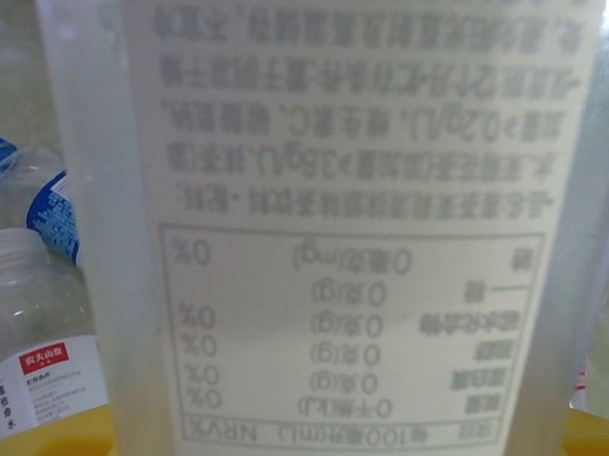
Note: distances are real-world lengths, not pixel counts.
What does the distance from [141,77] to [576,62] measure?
0.125 ft

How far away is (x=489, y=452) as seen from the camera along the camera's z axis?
0.165 ft

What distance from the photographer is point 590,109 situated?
4.2cm

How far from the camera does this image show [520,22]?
1.51 inches

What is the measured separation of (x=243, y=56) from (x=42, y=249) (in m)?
0.320

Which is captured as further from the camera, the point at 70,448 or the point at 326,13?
the point at 70,448

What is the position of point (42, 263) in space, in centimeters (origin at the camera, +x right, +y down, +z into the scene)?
(-17.6, 2.4, 32.5)

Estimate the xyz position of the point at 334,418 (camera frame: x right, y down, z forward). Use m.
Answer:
(0.003, 0.020, 0.048)

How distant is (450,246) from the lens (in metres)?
0.044

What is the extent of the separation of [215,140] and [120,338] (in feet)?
0.081

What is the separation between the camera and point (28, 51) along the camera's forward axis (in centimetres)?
42.2

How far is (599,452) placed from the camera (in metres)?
0.062

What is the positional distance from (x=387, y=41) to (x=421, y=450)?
40mm

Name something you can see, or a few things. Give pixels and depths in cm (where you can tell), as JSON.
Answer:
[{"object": "blue-capped bottle", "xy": [22, 181], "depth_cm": 31.8}, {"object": "clear labelled bottle", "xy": [349, 224]}, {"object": "white-capped bottle", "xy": [29, 332], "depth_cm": 31.4}]

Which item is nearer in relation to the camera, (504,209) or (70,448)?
(504,209)

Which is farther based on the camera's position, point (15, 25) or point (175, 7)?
point (15, 25)

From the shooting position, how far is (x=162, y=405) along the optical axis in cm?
5.2

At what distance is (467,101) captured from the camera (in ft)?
0.132
